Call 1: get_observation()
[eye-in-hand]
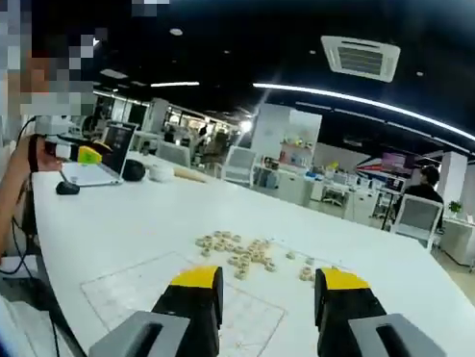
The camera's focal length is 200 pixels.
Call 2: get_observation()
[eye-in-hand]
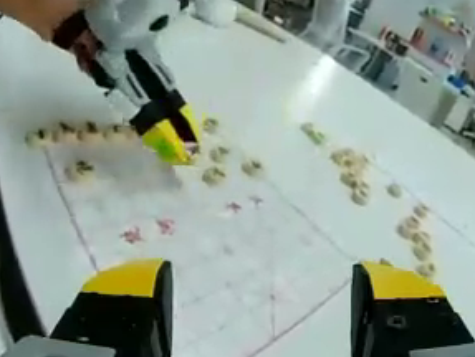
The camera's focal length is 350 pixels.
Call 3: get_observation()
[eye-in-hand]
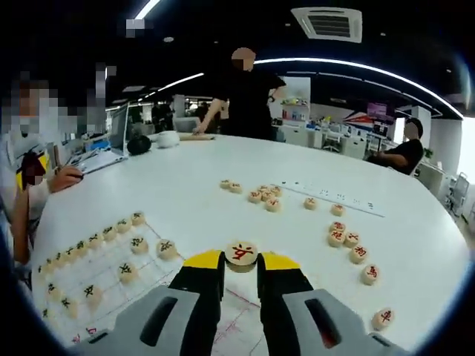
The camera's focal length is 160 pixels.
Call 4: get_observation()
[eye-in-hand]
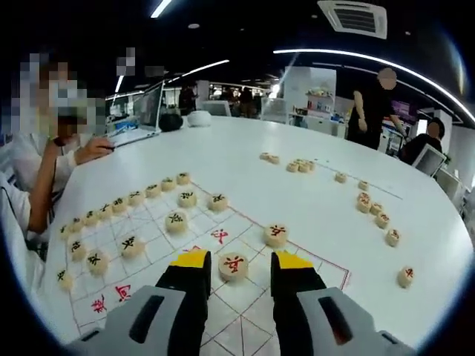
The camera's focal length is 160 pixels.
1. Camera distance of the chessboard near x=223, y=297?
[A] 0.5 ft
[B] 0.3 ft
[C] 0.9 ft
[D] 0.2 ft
[B]
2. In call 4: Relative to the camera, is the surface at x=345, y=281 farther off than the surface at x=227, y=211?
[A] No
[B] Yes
[A]
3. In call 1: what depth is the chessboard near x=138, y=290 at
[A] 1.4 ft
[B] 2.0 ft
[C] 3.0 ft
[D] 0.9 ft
[D]
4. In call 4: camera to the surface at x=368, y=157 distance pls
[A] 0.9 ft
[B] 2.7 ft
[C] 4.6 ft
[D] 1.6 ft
[D]
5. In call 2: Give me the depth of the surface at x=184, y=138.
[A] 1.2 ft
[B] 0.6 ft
[A]
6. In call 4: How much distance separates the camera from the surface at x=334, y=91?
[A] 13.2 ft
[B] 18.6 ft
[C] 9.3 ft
[C]
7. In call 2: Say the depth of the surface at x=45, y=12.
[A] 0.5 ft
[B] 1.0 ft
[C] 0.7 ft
[B]
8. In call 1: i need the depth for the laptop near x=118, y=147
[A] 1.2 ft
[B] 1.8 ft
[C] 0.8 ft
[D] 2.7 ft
[D]
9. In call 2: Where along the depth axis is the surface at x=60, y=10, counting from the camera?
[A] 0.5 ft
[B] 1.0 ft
[B]
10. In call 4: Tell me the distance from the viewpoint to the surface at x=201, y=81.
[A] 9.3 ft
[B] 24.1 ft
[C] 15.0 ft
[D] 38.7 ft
[C]
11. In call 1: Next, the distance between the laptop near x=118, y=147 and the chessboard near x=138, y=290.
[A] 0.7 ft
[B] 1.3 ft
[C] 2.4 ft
[C]
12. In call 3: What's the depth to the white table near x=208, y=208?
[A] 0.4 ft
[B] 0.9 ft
[B]
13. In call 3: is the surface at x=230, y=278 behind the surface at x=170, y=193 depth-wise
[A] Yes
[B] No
[B]
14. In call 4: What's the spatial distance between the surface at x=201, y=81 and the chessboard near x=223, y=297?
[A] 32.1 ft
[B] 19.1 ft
[B]
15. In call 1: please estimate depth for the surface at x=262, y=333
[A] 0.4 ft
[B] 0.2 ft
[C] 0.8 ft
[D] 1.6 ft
[C]
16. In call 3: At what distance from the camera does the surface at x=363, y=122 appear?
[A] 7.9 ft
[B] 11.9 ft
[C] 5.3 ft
[B]
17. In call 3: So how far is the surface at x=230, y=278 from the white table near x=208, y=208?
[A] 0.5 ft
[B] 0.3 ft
[A]
